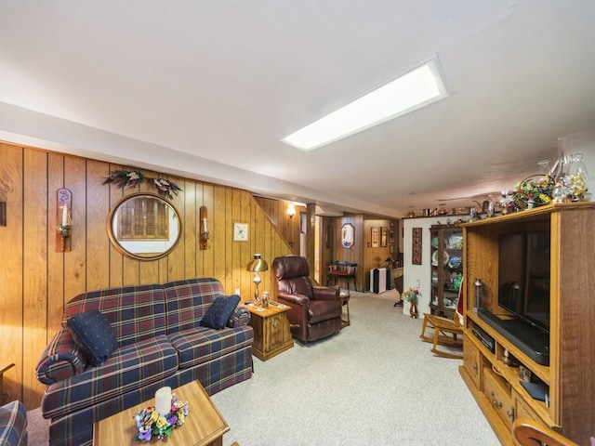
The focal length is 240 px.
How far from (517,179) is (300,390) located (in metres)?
4.05

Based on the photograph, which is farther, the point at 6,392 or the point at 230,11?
the point at 6,392

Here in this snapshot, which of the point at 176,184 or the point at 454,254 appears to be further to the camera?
the point at 454,254

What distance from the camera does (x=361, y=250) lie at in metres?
6.67

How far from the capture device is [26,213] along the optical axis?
6.72 ft

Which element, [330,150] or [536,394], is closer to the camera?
[536,394]

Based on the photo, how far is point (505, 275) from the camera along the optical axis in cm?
225

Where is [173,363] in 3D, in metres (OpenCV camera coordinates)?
(-1.07, 1.21, 2.03)

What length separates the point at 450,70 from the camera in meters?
1.25

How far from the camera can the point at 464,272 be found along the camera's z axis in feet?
8.53

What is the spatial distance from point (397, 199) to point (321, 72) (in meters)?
4.40

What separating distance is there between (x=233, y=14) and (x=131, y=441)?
213 centimetres

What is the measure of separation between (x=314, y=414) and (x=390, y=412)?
2.13ft

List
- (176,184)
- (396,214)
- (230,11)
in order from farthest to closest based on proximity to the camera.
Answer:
(396,214), (176,184), (230,11)

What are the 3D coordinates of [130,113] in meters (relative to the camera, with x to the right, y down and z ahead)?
(-1.26, -0.82, 1.77)

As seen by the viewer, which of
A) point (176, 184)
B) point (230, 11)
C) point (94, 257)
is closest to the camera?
point (230, 11)

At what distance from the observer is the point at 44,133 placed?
6.10ft

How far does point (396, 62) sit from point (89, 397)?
2.89 m

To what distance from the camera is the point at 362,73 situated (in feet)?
4.28

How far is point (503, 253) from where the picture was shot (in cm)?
229

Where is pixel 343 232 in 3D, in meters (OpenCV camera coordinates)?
(1.38, 0.29, 7.08)

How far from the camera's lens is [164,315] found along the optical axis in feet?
8.20

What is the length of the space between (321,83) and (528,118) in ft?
5.24
